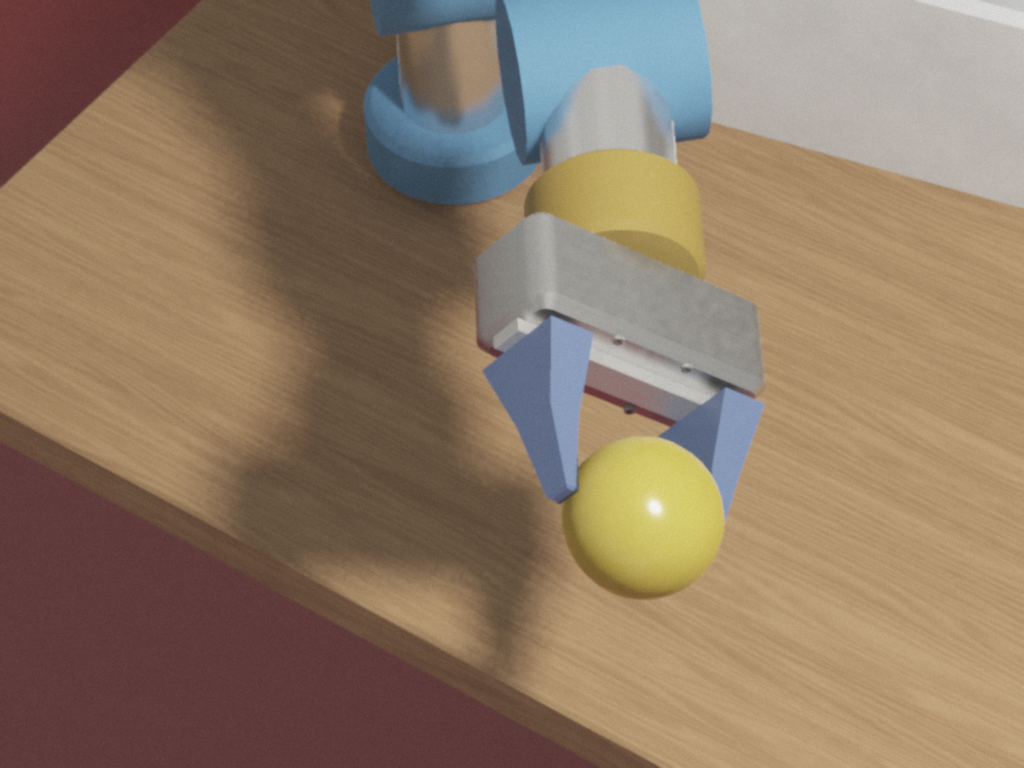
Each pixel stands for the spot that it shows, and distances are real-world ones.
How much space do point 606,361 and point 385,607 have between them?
278 millimetres

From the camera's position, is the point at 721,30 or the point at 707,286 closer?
the point at 707,286

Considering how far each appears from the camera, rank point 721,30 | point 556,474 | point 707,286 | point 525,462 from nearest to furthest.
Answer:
point 556,474
point 707,286
point 525,462
point 721,30

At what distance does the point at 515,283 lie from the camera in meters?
1.162

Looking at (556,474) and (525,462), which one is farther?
(525,462)

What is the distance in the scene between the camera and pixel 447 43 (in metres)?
1.517

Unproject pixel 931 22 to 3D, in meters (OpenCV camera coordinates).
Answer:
(0.207, -0.178, 1.503)

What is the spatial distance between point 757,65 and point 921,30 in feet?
0.326

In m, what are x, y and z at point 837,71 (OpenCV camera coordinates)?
(0.166, -0.159, 1.552)

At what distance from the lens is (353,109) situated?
1628mm

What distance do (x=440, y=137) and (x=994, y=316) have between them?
0.295 meters

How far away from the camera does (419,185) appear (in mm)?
1569

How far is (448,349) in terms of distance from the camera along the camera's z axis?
4.969ft

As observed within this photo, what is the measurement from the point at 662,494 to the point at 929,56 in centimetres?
47.3

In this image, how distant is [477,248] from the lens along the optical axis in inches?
61.38

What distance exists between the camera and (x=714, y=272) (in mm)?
1544

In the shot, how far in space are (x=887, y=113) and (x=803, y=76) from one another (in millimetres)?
47

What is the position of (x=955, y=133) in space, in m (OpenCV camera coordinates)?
(0.225, -0.127, 1.550)

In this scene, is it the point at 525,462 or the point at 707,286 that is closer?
the point at 707,286

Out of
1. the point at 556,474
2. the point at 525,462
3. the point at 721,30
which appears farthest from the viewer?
the point at 721,30

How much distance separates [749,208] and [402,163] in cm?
18.0

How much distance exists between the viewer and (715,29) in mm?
1566

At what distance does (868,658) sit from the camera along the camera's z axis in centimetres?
138.6
